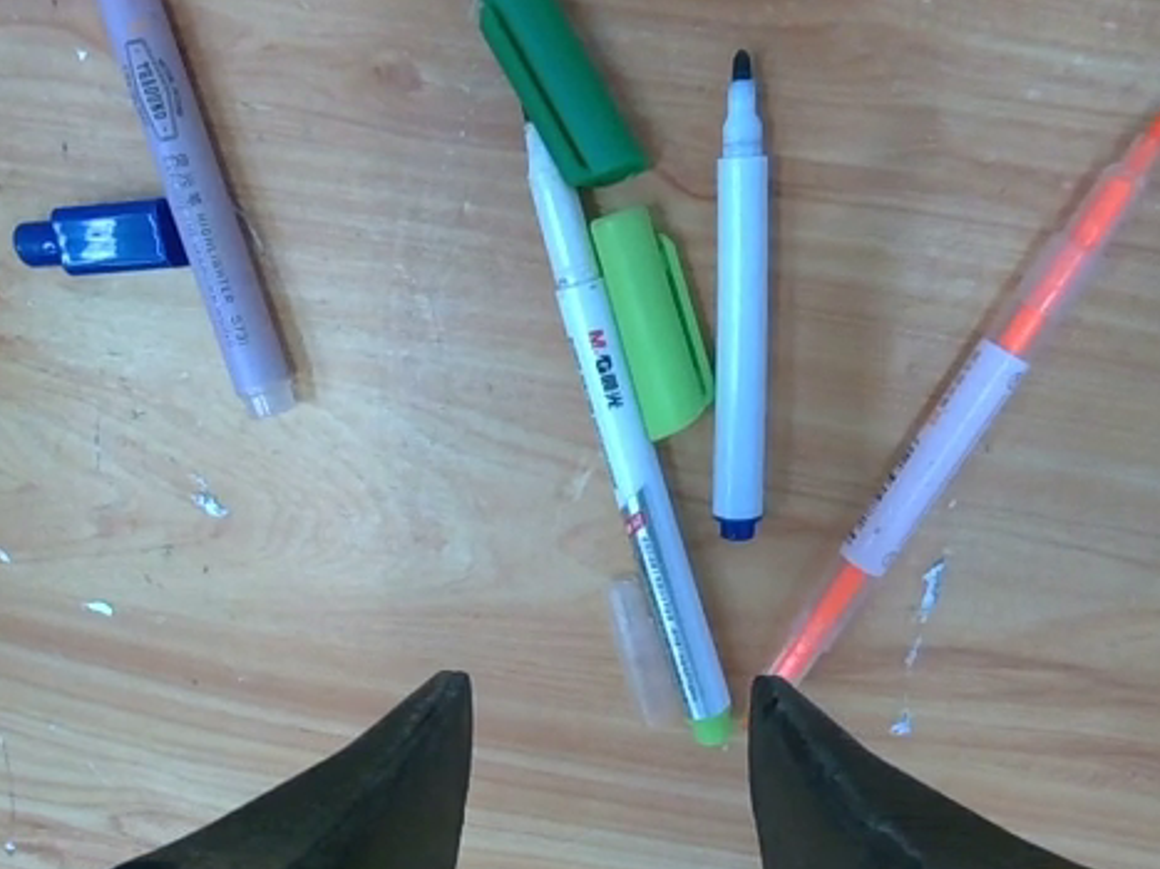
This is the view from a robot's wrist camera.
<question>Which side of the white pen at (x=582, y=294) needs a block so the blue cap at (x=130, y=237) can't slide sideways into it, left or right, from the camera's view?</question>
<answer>left</answer>
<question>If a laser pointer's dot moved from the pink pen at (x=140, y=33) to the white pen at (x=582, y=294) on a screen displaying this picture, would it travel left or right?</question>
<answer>right</answer>
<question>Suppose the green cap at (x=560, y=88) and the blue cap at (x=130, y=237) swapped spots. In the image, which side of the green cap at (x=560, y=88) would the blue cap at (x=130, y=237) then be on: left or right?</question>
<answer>right</answer>
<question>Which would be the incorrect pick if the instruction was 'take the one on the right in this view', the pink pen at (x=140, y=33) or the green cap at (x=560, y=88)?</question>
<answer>the pink pen</answer>
